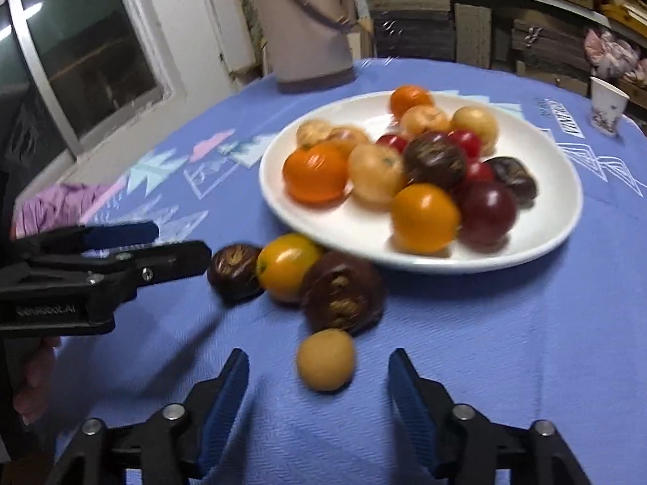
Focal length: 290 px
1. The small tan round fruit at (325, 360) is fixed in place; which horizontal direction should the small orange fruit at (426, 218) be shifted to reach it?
Left
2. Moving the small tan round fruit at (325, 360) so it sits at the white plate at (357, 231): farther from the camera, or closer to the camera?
Farther
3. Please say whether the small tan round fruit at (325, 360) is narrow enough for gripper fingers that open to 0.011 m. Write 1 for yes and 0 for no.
0
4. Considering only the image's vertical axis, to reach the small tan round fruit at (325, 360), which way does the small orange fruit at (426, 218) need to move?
Down
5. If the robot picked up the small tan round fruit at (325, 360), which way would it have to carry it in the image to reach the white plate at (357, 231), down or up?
Up
